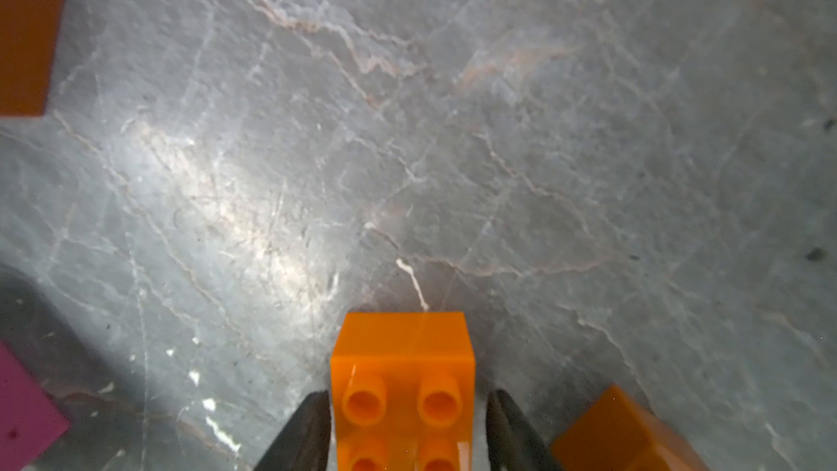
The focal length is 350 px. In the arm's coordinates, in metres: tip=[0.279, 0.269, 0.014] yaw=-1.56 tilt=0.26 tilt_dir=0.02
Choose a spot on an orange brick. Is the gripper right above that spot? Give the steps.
Orange brick: pixel (402, 342)
Going straight down, the gripper lands at: (408, 409)
Error right in the picture: about -0.001 m
Error up in the picture: about 0.024 m
Picture right, in the arm's axes = (cos(yaw), sin(yaw)) = (cos(-1.56), sin(-1.56)) = (0.011, -1.000)
Picture up, in the arm's axes = (-sin(yaw), cos(yaw)) = (1.000, 0.011)
Move = error right * picture right + error up * picture up = -0.001 * (0.011, -1.000) + 0.024 * (1.000, 0.011) = (0.024, 0.001) m
New position = tip + move = (0.279, 0.269) + (0.024, 0.001) = (0.303, 0.270) m
Length of the move = sqrt(0.024^2 + 0.001^2) = 0.024 m
Lined up (within 0.02 m)? 0.024 >= 0.02, so no
